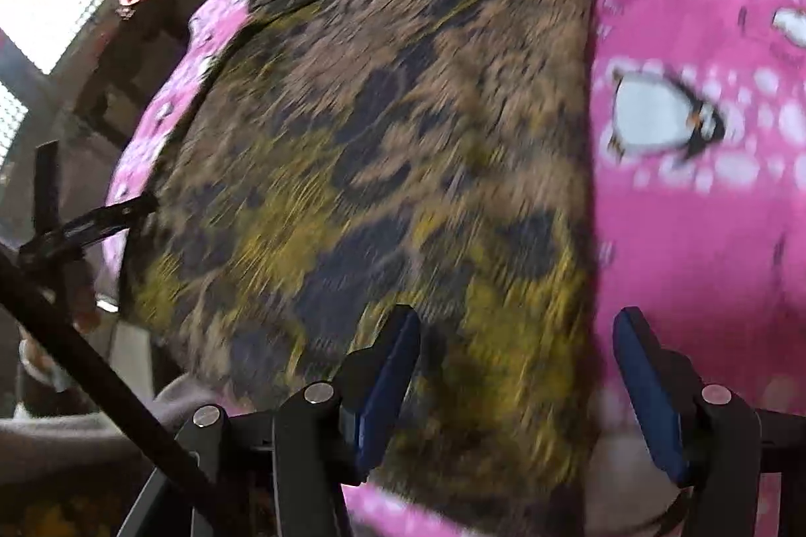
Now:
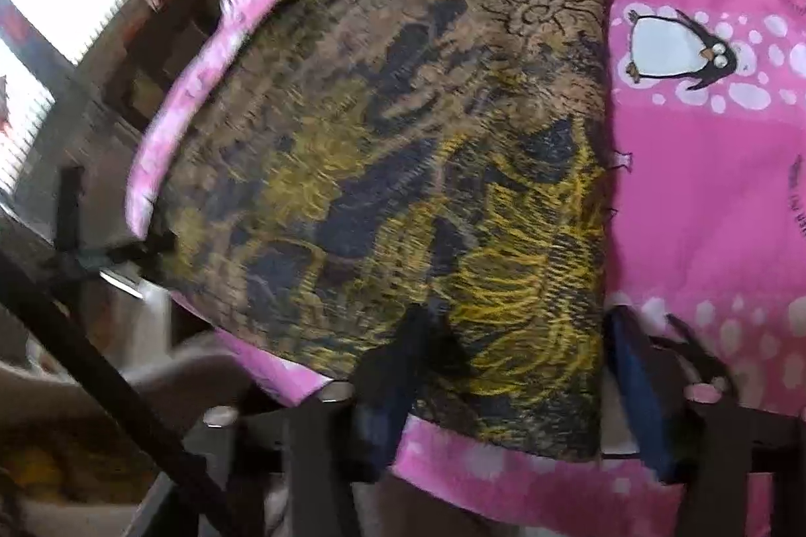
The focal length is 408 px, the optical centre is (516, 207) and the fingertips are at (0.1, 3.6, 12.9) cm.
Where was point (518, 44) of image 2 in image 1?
[493, 110]
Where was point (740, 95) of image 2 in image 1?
[727, 167]
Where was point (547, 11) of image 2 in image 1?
[524, 71]
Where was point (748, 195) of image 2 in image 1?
[731, 279]
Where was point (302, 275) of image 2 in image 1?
[285, 357]
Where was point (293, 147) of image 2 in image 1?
[262, 203]
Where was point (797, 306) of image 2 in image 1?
[775, 384]
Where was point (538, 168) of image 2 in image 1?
[517, 266]
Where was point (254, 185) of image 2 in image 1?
[226, 239]
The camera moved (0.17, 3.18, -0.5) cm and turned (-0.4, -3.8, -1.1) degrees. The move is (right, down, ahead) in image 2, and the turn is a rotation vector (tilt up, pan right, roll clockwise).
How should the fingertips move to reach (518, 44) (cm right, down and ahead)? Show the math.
In image 1: (493, 110)
Lens distortion: too large to triangulate
Depth ≈ 17.6 cm
Right of the camera ≈ 0.1 cm
Down from the camera ≈ -7.5 cm
From the fingertips = (right, down, depth) - fingertips = (0.1, -7.5, 17.6) - (0.1, 3.6, 12.9) = (0.0, -11.1, 4.7) cm
Between the fingers? no
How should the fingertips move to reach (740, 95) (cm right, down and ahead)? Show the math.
In image 1: (727, 167)
Lens distortion: too large to triangulate
Depth ≈ 14.7 cm
Right of the camera ≈ 9.3 cm
Down from the camera ≈ -4.7 cm
From the fingertips = (right, down, depth) - fingertips = (9.3, -4.7, 14.7) - (0.1, 3.6, 12.9) = (9.2, -8.3, 1.8) cm
Between the fingers? no
